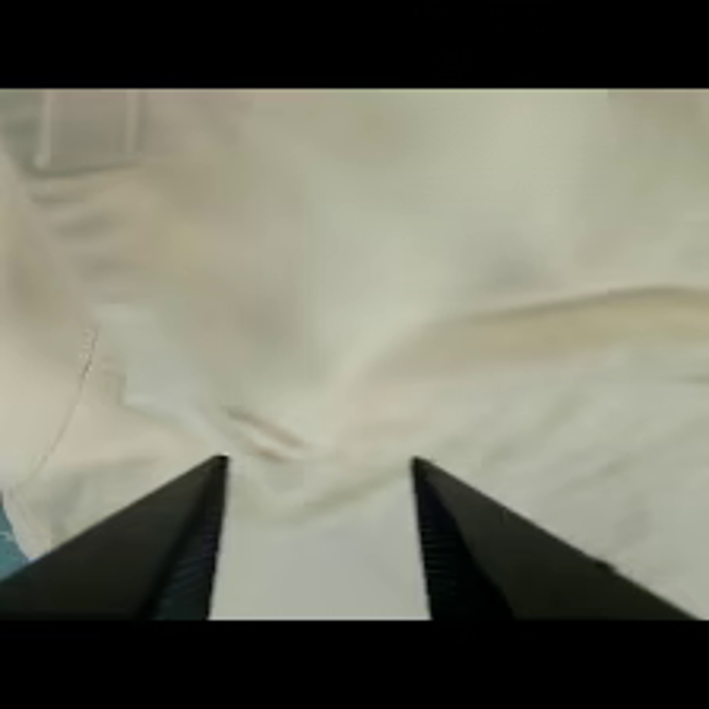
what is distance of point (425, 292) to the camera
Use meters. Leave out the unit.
0.206

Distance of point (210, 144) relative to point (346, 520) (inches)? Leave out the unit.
5.5

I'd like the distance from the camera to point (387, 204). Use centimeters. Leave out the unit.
18.7

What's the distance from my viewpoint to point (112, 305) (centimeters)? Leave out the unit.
18.9

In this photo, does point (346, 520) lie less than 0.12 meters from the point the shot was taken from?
No.

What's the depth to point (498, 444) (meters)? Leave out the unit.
0.250

